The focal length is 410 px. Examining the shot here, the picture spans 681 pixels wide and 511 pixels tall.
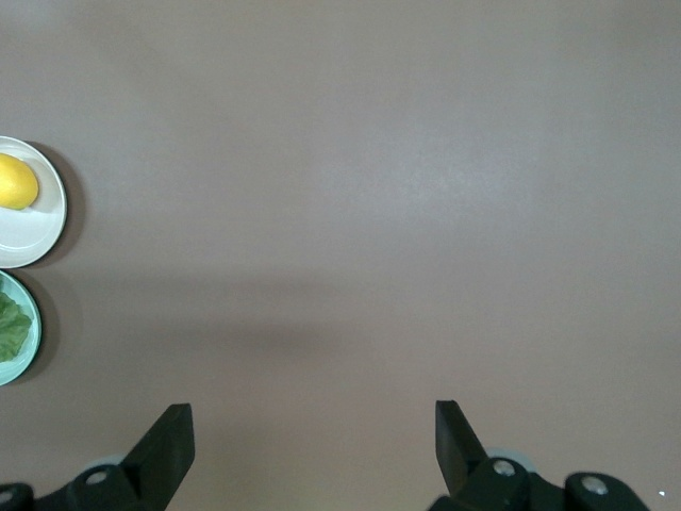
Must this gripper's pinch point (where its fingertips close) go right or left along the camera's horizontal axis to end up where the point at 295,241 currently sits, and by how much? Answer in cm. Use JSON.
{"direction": "left", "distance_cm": 6.1}

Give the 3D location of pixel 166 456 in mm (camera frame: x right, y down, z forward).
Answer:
(-55, 62, 126)

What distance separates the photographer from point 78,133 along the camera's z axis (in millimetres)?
625

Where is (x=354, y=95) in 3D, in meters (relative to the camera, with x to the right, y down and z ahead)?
(0.017, -0.237, 0.601)

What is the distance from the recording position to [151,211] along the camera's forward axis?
0.630m

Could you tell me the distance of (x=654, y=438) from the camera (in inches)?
24.62

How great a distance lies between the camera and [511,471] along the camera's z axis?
10.1 centimetres

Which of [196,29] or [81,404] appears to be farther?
[81,404]

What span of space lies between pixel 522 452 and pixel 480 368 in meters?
0.152

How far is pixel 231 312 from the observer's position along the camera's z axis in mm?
638

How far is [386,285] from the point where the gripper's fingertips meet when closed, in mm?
466

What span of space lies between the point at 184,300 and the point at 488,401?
0.497 meters

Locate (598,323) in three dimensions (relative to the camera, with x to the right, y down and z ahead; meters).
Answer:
(0.384, 0.099, 0.613)

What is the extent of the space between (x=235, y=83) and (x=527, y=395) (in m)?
0.645

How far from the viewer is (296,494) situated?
0.660m

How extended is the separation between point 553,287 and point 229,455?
1.869 ft

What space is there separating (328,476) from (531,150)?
1.935 feet

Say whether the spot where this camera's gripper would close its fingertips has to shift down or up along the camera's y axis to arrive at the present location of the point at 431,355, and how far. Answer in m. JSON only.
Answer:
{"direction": "down", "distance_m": 0.090}

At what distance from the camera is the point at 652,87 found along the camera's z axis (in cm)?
58.0

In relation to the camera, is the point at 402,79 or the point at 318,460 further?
the point at 318,460

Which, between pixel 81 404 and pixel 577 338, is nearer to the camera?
pixel 577 338

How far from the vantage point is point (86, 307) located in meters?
0.648

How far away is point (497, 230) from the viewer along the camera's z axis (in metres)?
0.609

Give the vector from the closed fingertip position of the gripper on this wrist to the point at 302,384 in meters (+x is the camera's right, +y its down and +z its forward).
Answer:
(-0.052, 0.140, 0.479)

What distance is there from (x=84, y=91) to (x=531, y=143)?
0.672 m
